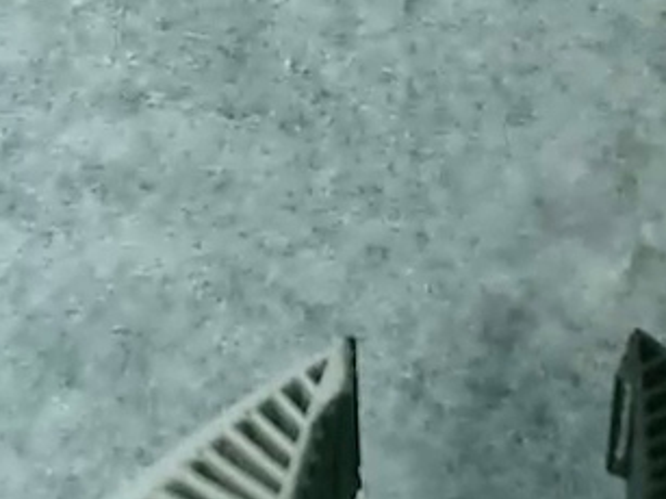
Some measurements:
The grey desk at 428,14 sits 17.4 centimetres from the camera.
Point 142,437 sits 16.4 centimetres from the camera.
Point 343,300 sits 16.4 centimetres from the camera.
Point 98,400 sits 16.7 centimetres from the camera.
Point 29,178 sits 17.7 centimetres from the camera.
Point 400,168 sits 16.8 centimetres from the camera.
